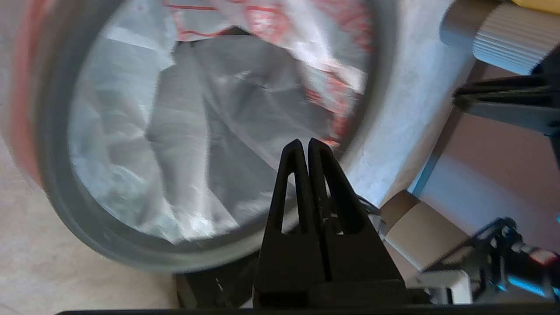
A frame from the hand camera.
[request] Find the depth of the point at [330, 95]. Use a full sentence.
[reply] The distance from the camera to the point at [330, 95] is 26.3 cm.
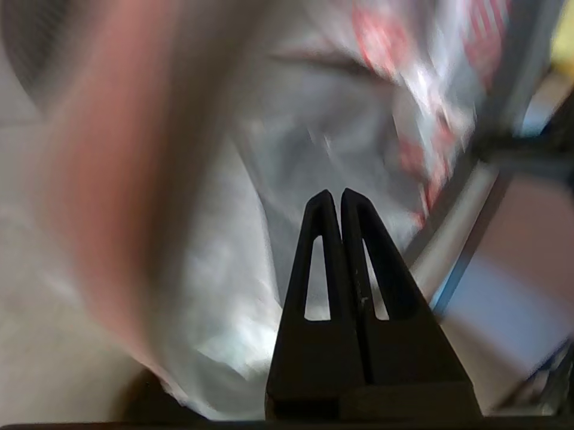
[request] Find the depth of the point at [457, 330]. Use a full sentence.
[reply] The distance from the camera to the point at [457, 330] is 140.8 cm.
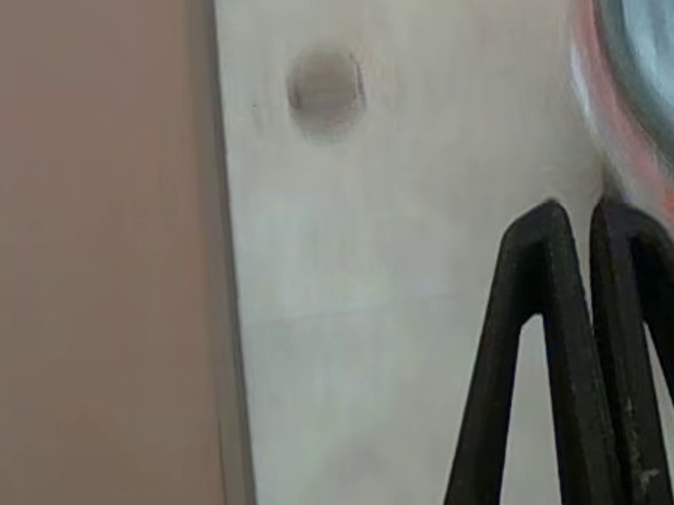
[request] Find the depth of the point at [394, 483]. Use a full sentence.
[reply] The distance from the camera to the point at [394, 483] is 66.7 cm.
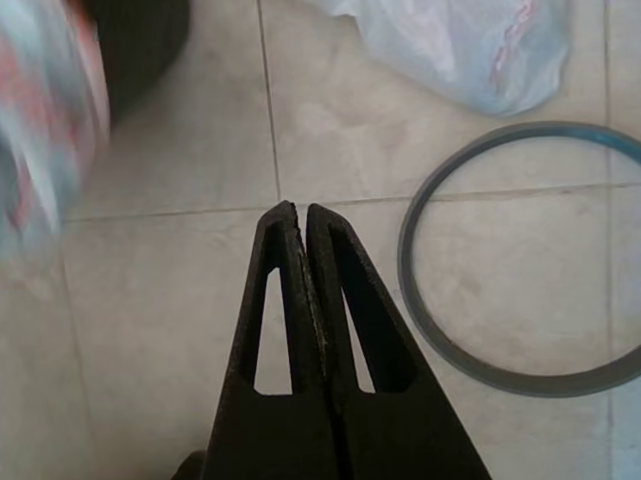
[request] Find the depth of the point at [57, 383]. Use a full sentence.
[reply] The distance from the camera to the point at [57, 383] is 72.5 cm.
